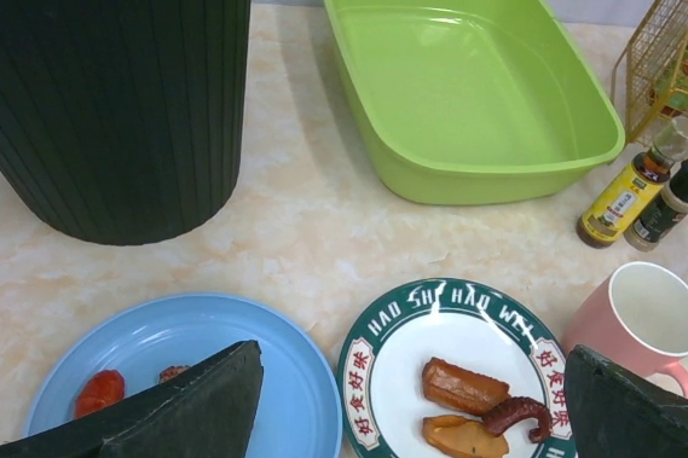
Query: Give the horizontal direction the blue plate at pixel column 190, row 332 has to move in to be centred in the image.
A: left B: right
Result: B
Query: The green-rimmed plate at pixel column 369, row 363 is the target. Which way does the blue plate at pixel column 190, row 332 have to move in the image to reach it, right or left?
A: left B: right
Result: B
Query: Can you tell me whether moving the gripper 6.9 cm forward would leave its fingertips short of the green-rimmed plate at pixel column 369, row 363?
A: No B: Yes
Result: B
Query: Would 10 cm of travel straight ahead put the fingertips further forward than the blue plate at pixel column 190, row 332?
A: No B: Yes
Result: A
